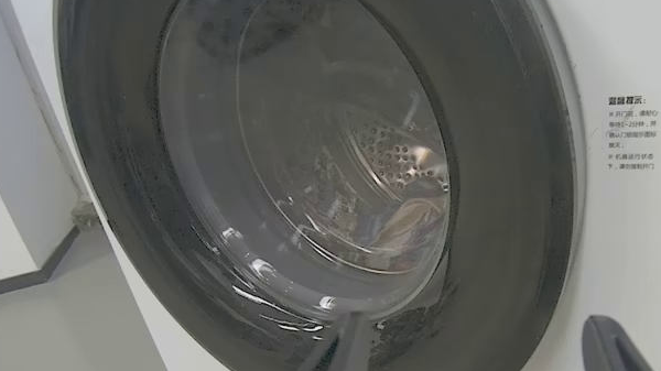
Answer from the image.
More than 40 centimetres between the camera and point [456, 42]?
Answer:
No
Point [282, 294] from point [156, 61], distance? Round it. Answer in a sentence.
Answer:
That's roughly 24 centimetres.
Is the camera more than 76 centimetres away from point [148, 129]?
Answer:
No
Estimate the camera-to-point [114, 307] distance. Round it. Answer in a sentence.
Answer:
The depth is 144 centimetres.
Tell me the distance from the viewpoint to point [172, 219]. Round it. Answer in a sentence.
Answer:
Point [172, 219] sits about 57 centimetres away.
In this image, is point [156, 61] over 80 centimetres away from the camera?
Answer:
No
